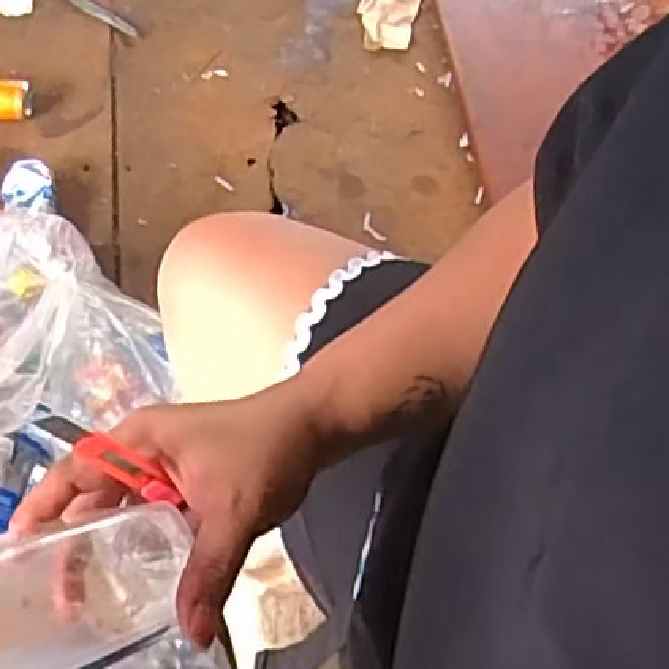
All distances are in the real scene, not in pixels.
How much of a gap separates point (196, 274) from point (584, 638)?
0.37m

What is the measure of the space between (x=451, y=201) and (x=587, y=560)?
1.03 meters

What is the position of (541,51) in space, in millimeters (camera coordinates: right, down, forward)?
(323, -450, 1423)

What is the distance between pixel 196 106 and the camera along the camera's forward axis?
1.29 metres

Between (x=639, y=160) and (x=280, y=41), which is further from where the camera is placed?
(x=280, y=41)

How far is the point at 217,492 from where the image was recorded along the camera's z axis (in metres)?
0.35

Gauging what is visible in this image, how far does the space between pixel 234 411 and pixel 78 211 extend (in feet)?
2.83

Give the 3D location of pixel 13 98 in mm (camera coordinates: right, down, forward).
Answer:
(-458, -336, 1186)

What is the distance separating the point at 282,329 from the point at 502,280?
183 mm

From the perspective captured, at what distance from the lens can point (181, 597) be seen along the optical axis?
0.33 m

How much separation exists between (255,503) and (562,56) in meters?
1.25

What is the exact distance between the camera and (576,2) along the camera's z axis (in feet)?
4.86

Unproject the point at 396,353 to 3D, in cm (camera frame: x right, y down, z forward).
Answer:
(2.5, 0.7, 39.8)

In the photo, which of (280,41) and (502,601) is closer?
(502,601)

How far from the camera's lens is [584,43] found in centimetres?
144.5

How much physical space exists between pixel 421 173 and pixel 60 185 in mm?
519

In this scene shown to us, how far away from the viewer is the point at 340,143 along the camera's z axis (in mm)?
1302

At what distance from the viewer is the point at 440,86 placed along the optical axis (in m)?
1.38

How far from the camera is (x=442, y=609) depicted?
0.33 meters

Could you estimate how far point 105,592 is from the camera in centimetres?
36.8
